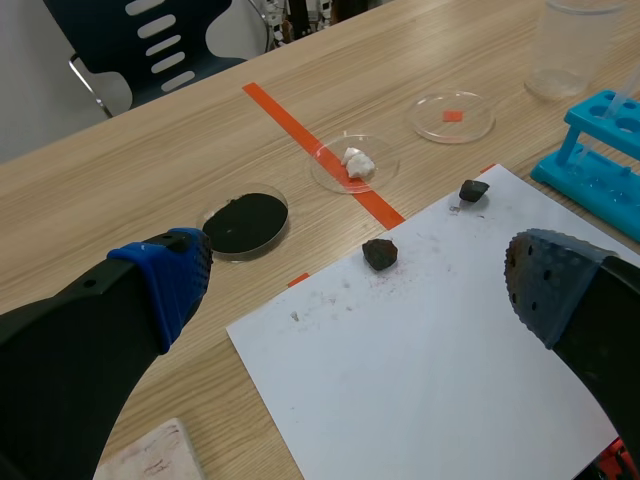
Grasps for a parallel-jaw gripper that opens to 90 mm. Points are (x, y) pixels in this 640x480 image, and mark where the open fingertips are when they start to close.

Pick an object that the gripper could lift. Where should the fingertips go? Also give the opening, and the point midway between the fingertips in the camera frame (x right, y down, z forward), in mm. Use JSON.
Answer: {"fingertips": [[470, 216], [474, 176]], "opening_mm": 53, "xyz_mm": [137, -47, 360]}

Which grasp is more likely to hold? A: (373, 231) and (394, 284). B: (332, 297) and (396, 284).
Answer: A

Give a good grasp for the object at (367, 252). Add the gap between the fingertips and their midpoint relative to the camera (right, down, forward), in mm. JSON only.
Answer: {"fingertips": [[344, 249], [415, 264]], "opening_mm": 62, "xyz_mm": [47, 8, 331]}

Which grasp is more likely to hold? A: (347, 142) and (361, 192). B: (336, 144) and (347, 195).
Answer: A

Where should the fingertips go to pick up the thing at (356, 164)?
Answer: [[336, 177], [373, 156]]

